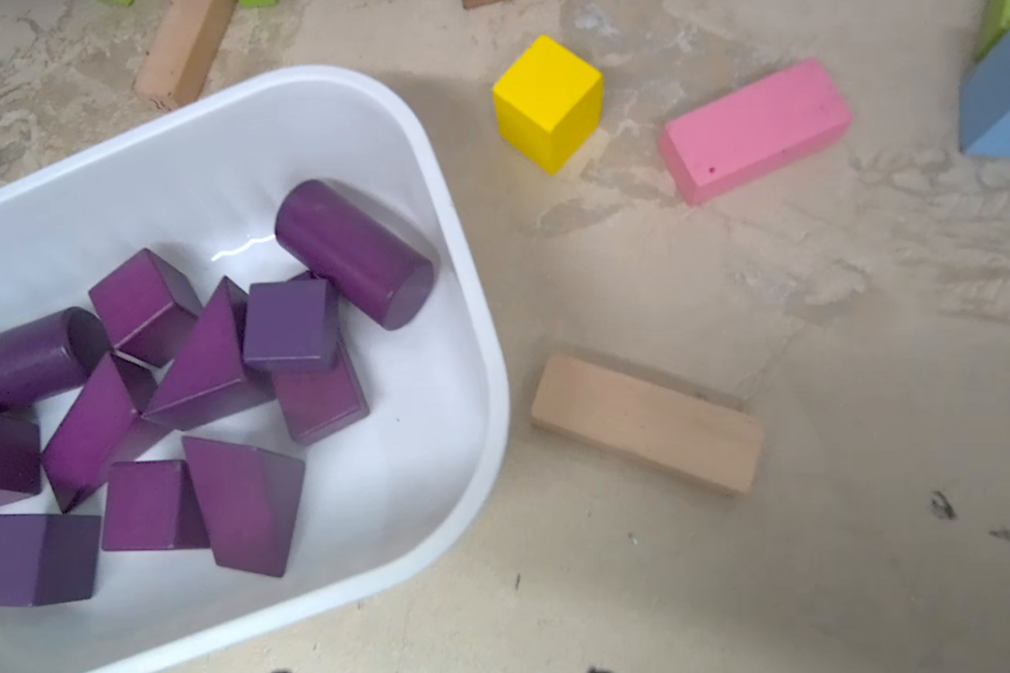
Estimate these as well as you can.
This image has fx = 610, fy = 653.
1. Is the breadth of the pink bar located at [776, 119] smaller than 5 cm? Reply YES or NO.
YES
